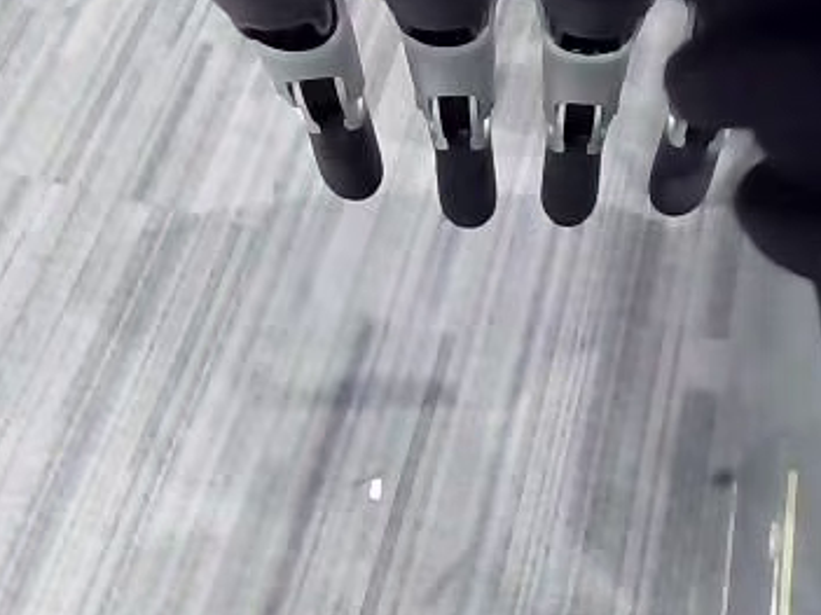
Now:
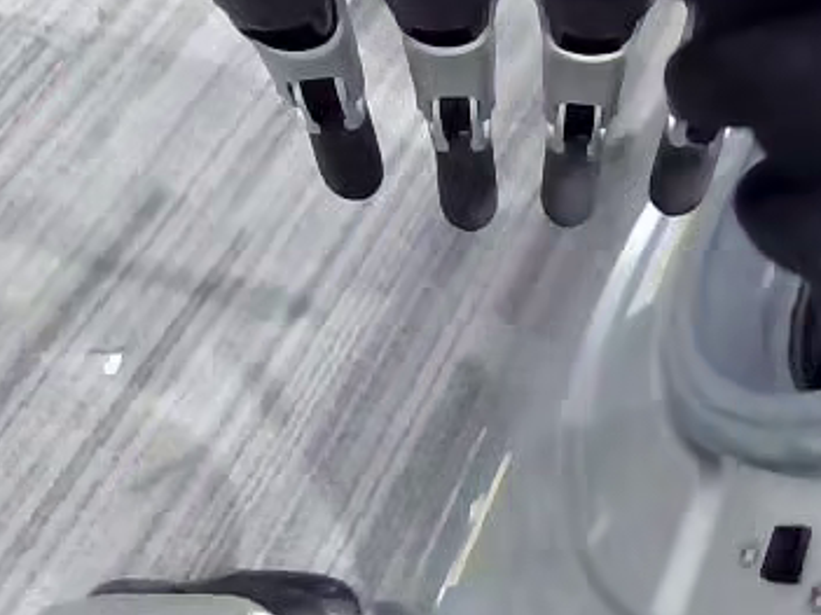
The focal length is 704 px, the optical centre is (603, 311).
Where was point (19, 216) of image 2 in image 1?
[264, 381]
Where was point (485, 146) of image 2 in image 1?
on the gripper
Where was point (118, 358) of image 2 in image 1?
[378, 483]
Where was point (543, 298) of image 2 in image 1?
[741, 308]
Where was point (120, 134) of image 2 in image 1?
[321, 282]
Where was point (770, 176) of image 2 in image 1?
on the gripper
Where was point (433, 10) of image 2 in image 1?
on the gripper
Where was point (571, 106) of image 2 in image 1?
on the gripper
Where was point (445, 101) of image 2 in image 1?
on the gripper
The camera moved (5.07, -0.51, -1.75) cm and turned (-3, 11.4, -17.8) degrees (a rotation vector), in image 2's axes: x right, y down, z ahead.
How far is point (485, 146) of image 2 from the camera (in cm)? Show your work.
Match in image 1: it moves with the camera, so can't triangulate
Estimated depth ≈ 17.3 cm
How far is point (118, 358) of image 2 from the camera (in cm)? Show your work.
Match in image 1: (378, 483)
Lens distortion: small
Corrected for the turn = (378, 483) rotated by (3, -11.4, 17.8) degrees = (174, 353)
Parallax in x = 174 − 118 = 56 px
Pixels from centre = 174 − 603 = -429 px
Depth = (focal length × move right − pixels from centre × move ahead) ÷ parallax = (704 × 5.07 − (-429) × (-1.75)) ÷ 56 = (3569.28 − 750.75) ÷ 56 = 2818.53 ÷ 56 = 50.3 cm
